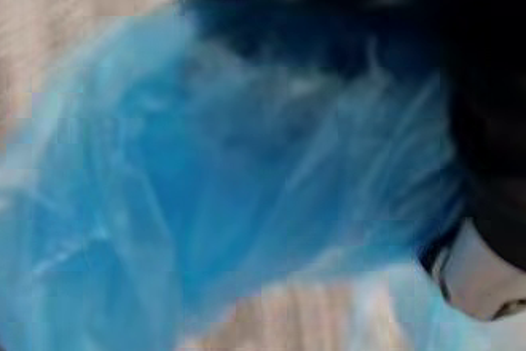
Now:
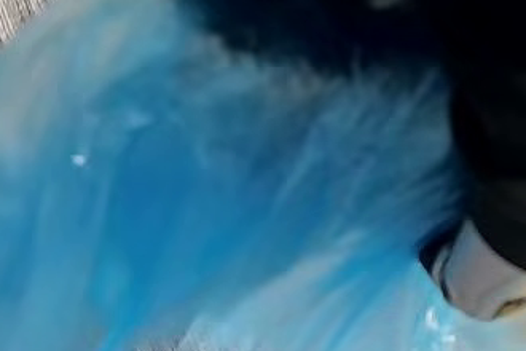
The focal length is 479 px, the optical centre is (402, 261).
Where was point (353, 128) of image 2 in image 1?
moved
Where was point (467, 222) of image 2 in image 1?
on the gripper
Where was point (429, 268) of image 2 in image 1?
on the gripper
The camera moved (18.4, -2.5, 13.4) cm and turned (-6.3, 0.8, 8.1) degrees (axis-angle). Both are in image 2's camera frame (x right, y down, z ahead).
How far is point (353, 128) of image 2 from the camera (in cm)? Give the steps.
Match in image 1: it moved, so can't triangulate
Depth by eye ≈ 8.2 cm
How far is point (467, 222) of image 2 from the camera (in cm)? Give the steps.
Match in image 1: it moves with the camera, so can't triangulate
Depth by eye ≈ 8.4 cm
